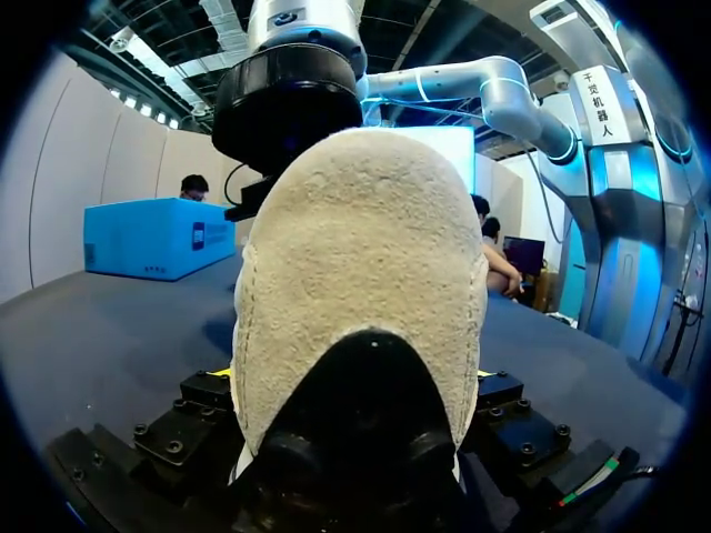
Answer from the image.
The spot at <537, 285> appears at a camera distance of 2.03 m.
The depth of the spot at <271, 310> is 0.06 m.
In camera coordinates, the spot at <161, 250> has a depth of 0.30 m.
Of the two, the spot at <503, 146> and the spot at <356, 120>, the farther is the spot at <503, 146>.
The spot at <528, 214> sits 2.46 m from the camera.
The distance from the spot at <537, 285> to the spot at <528, 214> is 1.07 m.
The spot at <498, 212> appears at a camera distance of 2.31 m.
